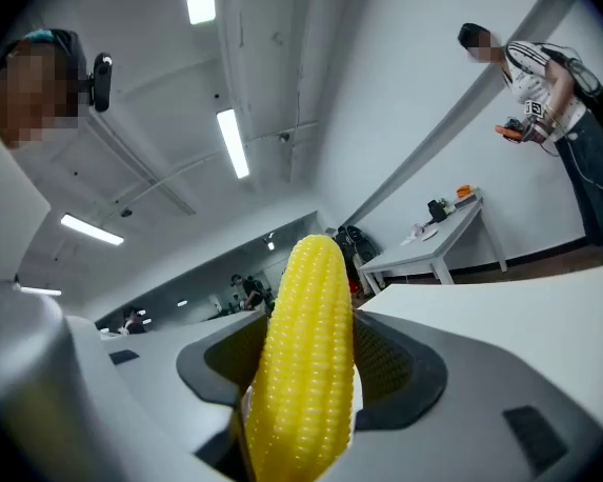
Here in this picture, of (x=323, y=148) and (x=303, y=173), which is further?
(x=303, y=173)

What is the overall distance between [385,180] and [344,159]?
86.3cm

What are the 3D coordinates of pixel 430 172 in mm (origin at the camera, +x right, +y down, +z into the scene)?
(1394, -735, 1324)

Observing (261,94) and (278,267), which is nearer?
(261,94)

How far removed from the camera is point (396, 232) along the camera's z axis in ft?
7.382

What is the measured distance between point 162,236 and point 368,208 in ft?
15.324

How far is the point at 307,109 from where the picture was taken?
2.197m

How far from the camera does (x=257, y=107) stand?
6.137 ft

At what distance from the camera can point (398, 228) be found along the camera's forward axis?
2.180 m

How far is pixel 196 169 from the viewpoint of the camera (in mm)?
2452

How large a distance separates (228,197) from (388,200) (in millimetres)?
3528

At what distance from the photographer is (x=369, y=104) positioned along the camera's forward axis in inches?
57.00

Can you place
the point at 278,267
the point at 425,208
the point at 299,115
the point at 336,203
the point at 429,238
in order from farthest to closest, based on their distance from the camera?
the point at 278,267
the point at 336,203
the point at 299,115
the point at 425,208
the point at 429,238

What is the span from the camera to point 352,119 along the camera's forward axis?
1.816 m

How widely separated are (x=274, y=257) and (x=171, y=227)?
308.1 cm

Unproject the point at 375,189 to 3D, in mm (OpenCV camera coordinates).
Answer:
(1103, -762, 2171)

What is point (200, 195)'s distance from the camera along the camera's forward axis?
10.079 feet
